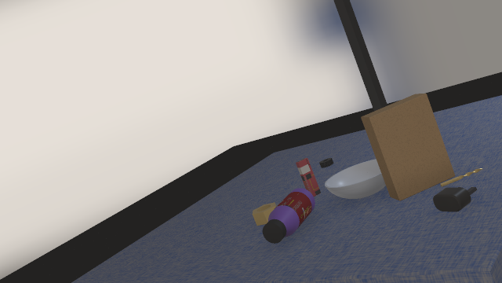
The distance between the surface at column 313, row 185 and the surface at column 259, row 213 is 4 inches.
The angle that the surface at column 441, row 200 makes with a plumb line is 2°.
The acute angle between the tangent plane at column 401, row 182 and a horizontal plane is 90°.
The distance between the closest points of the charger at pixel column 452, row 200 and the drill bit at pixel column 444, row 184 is 2 inches.
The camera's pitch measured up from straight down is 83°.
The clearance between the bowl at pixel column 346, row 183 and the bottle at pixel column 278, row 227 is 1 inch.
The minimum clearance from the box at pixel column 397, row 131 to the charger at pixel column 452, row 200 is 3 inches.
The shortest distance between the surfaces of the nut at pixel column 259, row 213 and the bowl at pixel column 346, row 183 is 4 inches.
